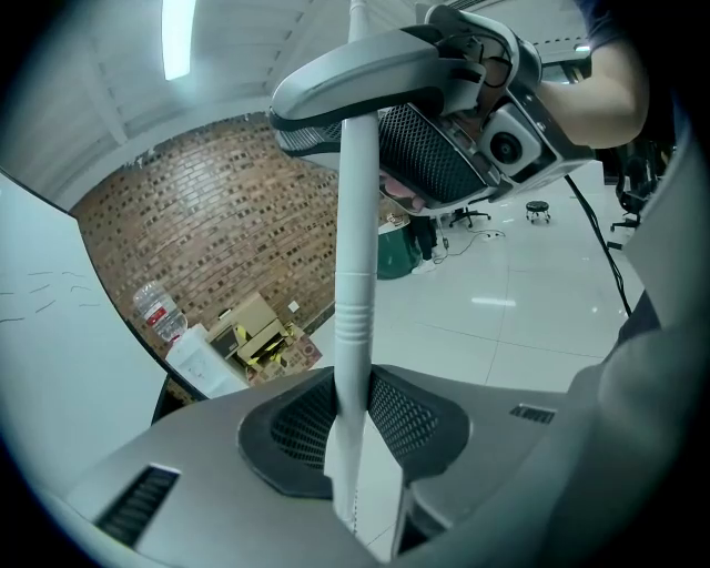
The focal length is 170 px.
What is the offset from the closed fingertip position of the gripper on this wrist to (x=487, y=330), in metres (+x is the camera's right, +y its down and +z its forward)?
(0.919, 0.296, 0.808)

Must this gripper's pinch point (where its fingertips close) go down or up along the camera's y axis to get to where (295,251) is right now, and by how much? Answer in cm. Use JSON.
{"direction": "up", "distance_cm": 34.0}

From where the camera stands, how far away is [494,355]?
763 mm

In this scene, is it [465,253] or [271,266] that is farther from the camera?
[465,253]

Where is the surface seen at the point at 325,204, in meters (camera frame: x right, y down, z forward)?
(-0.293, -0.879, 1.880)

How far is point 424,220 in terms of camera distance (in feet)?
5.393

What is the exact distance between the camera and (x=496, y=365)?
709mm

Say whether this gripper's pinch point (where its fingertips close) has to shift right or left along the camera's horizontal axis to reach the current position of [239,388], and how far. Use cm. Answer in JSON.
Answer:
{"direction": "left", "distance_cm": 87.1}

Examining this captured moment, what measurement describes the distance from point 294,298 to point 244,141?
1749 mm

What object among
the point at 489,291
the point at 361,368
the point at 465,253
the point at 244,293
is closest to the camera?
the point at 361,368

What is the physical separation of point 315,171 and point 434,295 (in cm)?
189.4

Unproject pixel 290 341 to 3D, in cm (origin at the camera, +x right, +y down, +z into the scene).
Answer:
(-48.6, 50.7, 126.0)

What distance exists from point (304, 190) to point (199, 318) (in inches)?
65.42

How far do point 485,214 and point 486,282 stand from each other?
184.1 cm

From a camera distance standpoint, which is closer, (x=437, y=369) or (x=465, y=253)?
(x=437, y=369)

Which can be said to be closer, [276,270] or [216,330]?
[216,330]

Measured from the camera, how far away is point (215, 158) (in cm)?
110.6

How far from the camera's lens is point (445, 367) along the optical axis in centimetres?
87.2

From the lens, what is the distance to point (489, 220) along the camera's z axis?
2199 mm

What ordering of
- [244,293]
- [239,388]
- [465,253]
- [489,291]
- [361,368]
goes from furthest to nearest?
[465,253] → [244,293] → [489,291] → [239,388] → [361,368]

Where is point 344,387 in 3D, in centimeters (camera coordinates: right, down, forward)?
(-0.4, 6.8, 9.3)

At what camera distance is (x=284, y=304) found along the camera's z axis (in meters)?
1.641

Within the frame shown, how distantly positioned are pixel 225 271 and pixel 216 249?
8.37 inches

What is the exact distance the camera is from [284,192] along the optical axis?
5.153 ft

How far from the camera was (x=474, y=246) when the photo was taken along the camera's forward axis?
1826 mm

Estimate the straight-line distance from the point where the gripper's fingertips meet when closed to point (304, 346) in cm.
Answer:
139.0

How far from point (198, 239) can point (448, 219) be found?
3767mm
